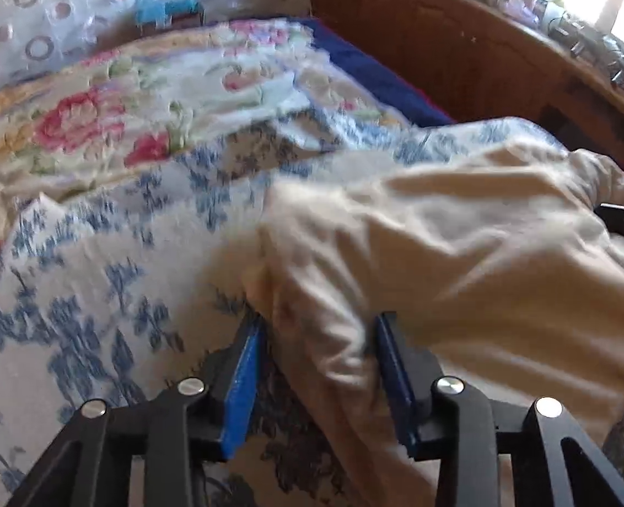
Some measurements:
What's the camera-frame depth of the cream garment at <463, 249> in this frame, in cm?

About 12.5 centimeters.

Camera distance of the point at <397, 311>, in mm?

About 118 millimeters.

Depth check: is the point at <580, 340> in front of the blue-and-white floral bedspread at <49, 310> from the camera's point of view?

Yep.

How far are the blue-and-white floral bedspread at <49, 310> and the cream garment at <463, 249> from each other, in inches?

About 7.4 inches.

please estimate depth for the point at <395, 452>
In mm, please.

About 91 millimeters.

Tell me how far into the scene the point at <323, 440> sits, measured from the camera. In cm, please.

About 11.5 centimeters.

